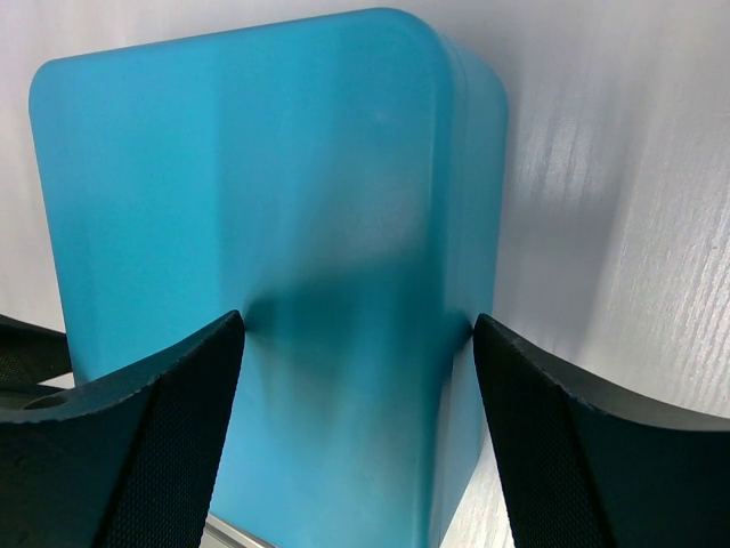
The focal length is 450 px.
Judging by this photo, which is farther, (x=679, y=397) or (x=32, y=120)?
(x=32, y=120)

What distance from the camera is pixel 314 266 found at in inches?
4.95

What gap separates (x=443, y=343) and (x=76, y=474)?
0.270 ft

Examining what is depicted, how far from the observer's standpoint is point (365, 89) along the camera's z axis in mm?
112

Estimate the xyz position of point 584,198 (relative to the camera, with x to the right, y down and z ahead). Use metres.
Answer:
(0.073, -0.025, 0.149)

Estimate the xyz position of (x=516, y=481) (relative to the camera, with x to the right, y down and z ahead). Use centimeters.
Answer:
(3.8, 5.2, 11.1)

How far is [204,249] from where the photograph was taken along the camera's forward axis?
0.151 meters

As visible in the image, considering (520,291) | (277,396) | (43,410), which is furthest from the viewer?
(520,291)

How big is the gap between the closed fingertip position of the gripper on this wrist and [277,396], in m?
0.034

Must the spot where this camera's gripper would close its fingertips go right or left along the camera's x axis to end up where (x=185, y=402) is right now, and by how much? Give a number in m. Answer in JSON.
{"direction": "left", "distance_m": 0.039}

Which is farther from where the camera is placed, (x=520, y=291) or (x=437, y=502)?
(x=520, y=291)

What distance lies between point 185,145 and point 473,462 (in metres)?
0.156

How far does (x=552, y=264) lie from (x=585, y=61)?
0.067 metres

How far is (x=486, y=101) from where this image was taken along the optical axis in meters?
0.127

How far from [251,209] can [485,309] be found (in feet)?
0.285

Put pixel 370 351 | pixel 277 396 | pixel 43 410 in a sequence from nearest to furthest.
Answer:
pixel 43 410 → pixel 370 351 → pixel 277 396

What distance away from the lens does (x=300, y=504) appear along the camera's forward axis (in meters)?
0.150

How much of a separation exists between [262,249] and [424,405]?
0.213 ft

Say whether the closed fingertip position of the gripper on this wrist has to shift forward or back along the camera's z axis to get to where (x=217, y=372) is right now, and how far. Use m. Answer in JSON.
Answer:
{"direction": "back", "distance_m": 0.025}

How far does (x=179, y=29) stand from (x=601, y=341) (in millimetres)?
233

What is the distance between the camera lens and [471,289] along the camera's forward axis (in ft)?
0.445

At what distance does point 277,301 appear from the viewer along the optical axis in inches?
5.32

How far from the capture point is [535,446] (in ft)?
0.323

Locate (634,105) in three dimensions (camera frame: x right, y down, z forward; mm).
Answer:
(83, -52, 137)

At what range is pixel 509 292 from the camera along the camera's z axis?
0.169 m

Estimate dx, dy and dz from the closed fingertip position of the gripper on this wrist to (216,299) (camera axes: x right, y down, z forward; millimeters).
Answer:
(-49, -9, 4)

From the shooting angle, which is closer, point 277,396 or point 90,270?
point 277,396
